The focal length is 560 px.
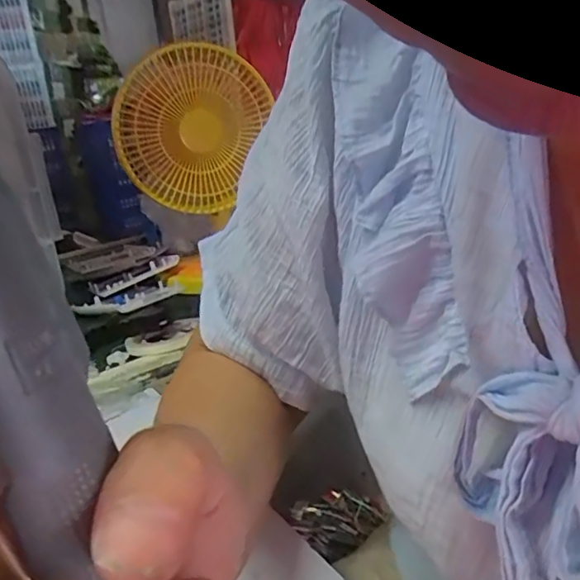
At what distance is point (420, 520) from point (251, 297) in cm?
14.4

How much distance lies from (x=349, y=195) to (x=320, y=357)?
0.334 ft

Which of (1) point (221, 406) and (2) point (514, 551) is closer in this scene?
(2) point (514, 551)

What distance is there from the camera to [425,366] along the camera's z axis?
0.250 metres

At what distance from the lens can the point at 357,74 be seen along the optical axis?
0.816 ft

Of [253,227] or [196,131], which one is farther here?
[196,131]

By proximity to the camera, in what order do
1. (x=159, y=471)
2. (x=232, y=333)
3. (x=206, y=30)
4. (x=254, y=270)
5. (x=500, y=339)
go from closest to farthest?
(x=159, y=471) → (x=500, y=339) → (x=254, y=270) → (x=232, y=333) → (x=206, y=30)

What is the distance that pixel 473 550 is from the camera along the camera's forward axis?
24.3cm

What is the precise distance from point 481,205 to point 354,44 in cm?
9.9

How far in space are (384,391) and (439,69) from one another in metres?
0.153

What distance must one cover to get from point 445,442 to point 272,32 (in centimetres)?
221.4

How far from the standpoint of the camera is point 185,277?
0.812 meters

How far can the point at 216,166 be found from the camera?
763 mm

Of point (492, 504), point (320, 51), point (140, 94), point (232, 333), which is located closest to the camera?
point (492, 504)

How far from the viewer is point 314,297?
28.8cm

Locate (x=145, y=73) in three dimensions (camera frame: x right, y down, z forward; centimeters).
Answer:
(-17.9, -26.7, 69.2)

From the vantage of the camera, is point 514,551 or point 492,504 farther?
point 492,504

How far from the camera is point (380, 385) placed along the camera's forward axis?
11.32 inches

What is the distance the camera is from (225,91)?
0.737 m

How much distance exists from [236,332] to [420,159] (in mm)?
165

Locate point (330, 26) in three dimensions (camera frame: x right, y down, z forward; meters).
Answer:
(0.018, -0.121, 0.258)

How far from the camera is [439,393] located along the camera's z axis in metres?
0.243

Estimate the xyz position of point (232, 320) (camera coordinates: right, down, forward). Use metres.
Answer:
(-0.036, 0.019, 0.347)
